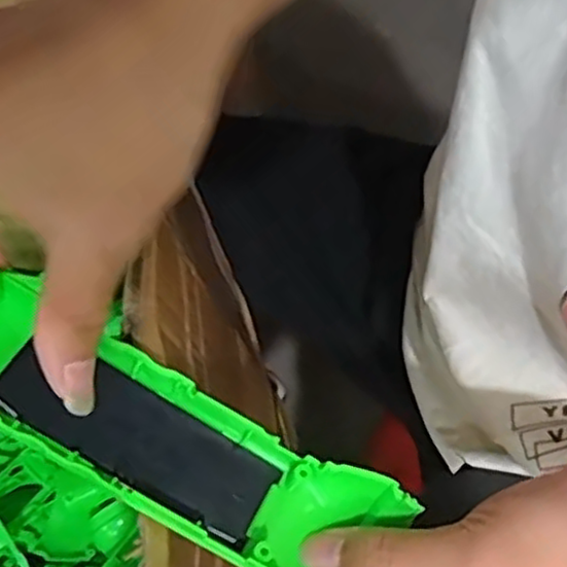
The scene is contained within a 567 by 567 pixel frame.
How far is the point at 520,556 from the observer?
20.4 cm

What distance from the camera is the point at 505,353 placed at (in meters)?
0.37

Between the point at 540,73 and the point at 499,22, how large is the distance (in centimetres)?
2.5

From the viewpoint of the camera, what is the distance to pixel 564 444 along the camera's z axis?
1.093 ft

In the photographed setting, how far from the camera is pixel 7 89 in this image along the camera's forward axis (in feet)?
0.62

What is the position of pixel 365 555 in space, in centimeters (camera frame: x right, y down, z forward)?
(2.7, 8.7, 22.9)

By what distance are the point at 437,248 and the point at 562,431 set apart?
108 mm

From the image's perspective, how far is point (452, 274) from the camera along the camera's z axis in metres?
0.37

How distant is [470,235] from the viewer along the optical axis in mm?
353

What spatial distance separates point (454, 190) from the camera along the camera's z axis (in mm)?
342

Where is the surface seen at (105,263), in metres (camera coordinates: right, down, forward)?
(-0.050, -0.005, 0.215)

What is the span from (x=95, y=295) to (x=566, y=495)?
0.504 ft

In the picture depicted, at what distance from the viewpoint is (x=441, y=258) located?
37.1 centimetres

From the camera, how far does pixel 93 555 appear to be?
0.56 metres

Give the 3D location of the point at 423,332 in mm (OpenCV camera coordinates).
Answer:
(89, 32, 457)

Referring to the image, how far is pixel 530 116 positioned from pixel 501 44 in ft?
0.10
